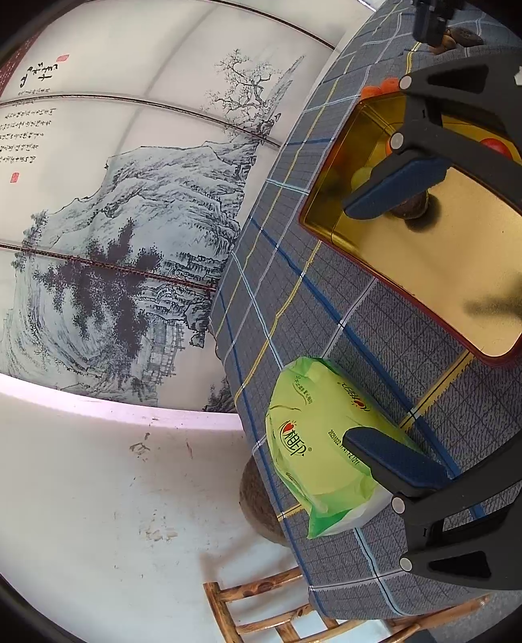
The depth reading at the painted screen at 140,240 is 0.605 metres.
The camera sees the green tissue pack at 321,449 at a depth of 0.137 metres.
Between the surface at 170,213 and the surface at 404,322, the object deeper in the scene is the surface at 170,213.
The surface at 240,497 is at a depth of 0.710 metres.
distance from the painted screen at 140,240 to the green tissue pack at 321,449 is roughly 0.672 metres
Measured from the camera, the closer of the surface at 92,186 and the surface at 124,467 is the surface at 92,186.
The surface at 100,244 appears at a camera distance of 0.563 metres.
